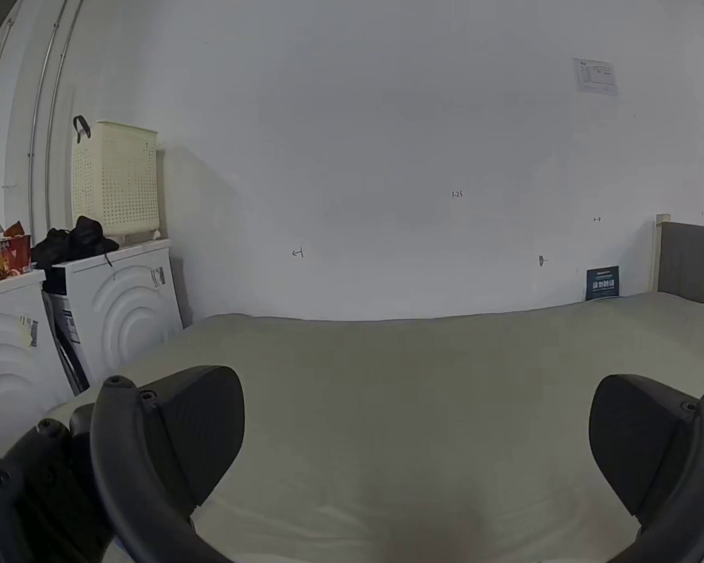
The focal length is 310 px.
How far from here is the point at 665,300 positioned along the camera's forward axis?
2.508 ft

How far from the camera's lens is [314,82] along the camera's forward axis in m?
1.060

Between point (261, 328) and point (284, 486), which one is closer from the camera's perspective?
point (284, 486)

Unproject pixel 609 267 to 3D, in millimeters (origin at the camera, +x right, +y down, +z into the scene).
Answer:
(1073, -19, 1002)

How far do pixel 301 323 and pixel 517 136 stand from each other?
1.112 m

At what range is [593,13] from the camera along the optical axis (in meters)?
0.701

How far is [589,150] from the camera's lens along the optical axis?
0.902m

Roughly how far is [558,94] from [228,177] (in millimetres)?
1427

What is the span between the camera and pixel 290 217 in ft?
3.992

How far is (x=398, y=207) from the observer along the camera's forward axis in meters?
1.121

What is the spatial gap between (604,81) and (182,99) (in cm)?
193.2

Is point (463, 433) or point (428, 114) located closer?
point (463, 433)

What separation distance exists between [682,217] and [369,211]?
1.499 meters

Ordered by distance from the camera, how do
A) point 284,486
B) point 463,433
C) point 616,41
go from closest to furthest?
point 284,486 < point 463,433 < point 616,41

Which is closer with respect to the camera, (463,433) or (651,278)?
(463,433)

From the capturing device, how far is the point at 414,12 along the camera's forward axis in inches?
35.48

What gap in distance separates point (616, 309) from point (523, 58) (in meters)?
1.068

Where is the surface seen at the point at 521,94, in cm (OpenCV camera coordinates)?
(63.2, -71.5, 90.9)

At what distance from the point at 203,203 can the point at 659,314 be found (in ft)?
6.149

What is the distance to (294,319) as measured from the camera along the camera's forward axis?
128.1cm

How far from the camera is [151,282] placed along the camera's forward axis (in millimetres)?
1135

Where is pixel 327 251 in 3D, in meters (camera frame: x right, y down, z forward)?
(-0.095, -0.117, 1.217)

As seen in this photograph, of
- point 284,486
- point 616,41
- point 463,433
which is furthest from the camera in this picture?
point 616,41
